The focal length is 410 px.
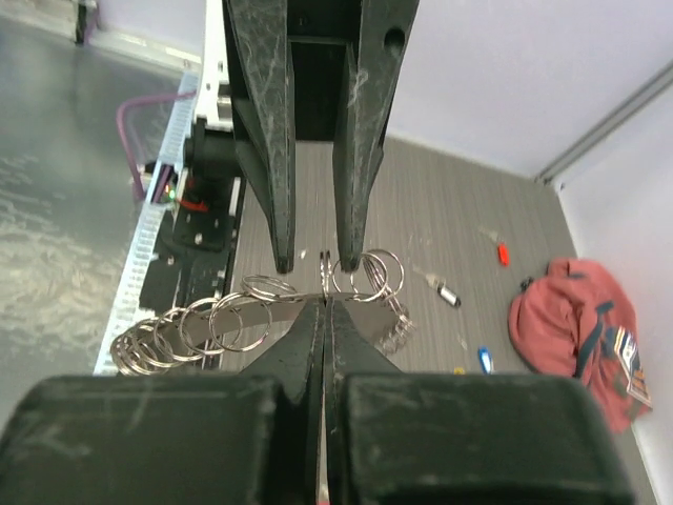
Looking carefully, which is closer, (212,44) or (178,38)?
(212,44)

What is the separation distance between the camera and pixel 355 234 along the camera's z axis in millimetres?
149

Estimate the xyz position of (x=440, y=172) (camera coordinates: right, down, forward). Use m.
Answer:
(0.226, -0.176, 0.851)

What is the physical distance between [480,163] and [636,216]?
316mm

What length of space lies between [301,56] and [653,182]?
2.858ft

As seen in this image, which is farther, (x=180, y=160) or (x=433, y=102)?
(x=433, y=102)

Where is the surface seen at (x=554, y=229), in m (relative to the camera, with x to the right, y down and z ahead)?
(0.488, -0.060, 0.894)

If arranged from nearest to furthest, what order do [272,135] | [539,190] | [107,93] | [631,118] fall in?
1. [272,135]
2. [107,93]
3. [631,118]
4. [539,190]

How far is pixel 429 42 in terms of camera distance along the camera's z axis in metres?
0.738

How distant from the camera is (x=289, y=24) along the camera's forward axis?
6.14 inches

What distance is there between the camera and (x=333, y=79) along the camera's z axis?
0.571 feet

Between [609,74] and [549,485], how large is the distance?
980 millimetres

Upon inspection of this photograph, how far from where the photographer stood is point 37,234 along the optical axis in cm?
51.1

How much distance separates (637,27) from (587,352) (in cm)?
56.3

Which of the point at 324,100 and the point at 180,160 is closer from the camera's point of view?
the point at 324,100

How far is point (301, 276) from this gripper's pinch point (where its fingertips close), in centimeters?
47.0

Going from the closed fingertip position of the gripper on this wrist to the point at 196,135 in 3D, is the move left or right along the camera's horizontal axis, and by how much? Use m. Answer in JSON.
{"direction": "left", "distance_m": 0.157}

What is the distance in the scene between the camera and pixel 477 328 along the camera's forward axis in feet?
2.254

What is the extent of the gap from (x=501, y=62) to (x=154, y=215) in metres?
0.671

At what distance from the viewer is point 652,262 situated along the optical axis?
74.8 cm

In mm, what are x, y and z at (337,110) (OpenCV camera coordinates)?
(3, -66, 186)

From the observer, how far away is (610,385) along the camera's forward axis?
2.223 feet

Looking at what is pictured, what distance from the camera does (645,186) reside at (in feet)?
2.578

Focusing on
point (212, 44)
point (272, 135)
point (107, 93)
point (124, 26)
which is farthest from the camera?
point (124, 26)

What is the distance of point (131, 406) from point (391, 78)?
13.8 centimetres

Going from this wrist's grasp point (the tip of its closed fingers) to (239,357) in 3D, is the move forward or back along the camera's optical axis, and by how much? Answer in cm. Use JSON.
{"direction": "forward", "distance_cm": 38.0}

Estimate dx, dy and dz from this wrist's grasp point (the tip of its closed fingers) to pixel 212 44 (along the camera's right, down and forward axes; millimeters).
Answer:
(-130, -257, 311)
